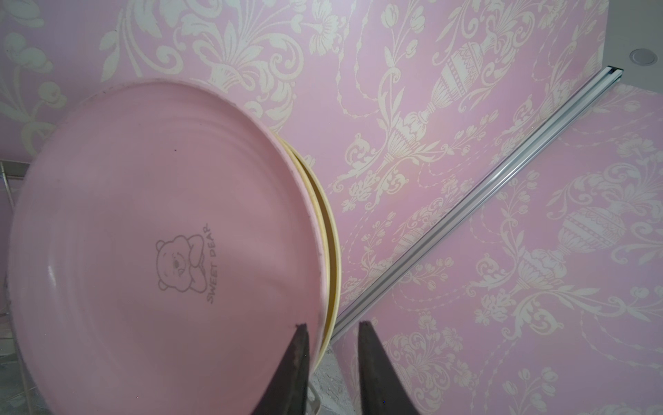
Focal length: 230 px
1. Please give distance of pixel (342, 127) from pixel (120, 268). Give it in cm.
A string stretched from pixel (342, 127) to pixel (120, 268) would measure 29.0 cm.
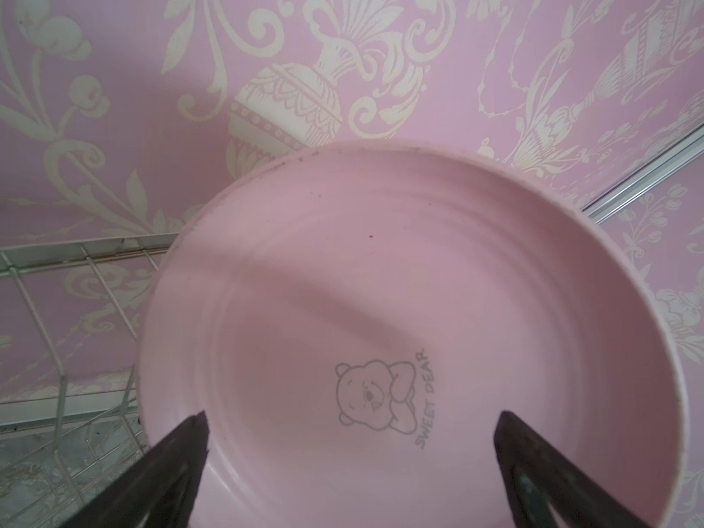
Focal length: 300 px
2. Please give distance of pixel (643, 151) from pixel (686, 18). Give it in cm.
A string stretched from pixel (643, 151) to pixel (686, 18) would measure 25.2 cm.
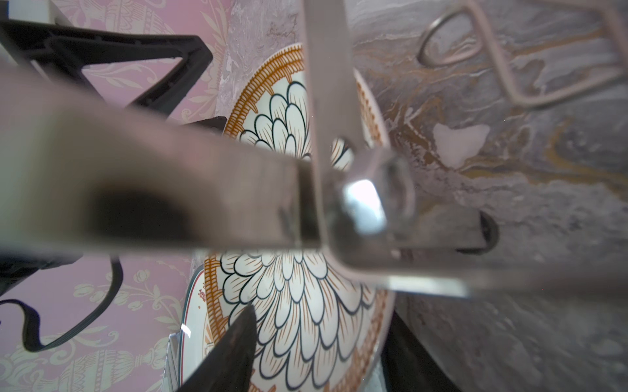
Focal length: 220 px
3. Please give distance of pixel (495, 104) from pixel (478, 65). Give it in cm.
A string stretched from pixel (495, 104) to pixel (478, 65) would measure 1.8 cm.
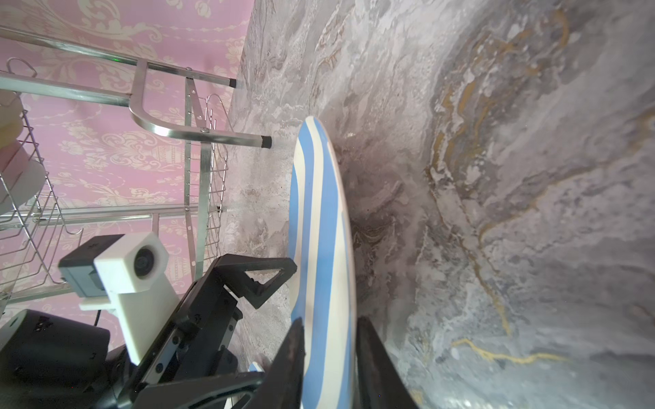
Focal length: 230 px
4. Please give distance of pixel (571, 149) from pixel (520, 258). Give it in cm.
A string stretched from pixel (571, 149) to pixel (520, 258) would measure 4.3 cm.
